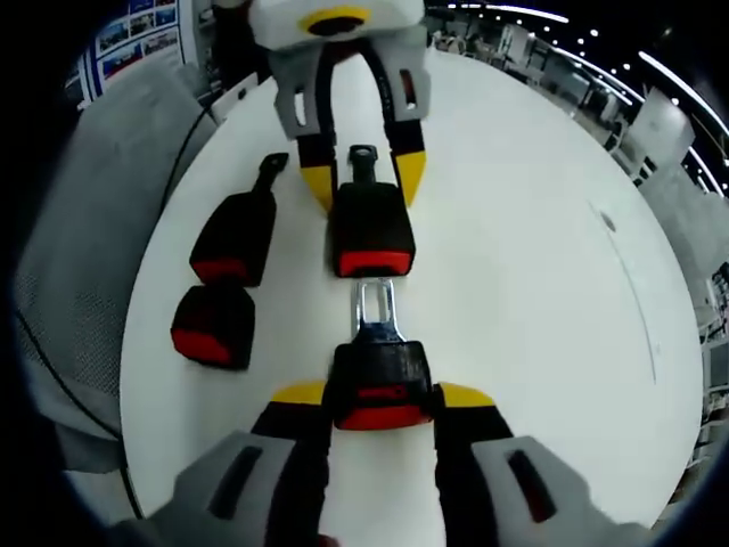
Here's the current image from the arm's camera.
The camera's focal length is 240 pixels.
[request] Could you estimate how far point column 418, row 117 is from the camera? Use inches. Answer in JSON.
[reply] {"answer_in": 5.1}
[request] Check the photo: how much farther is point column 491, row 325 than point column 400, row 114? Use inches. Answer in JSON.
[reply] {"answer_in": 1.0}
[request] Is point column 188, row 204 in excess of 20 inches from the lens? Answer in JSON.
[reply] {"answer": false}
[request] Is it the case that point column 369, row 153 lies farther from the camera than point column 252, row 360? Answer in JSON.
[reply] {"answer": true}
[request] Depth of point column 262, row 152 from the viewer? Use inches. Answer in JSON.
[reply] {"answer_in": 9.1}
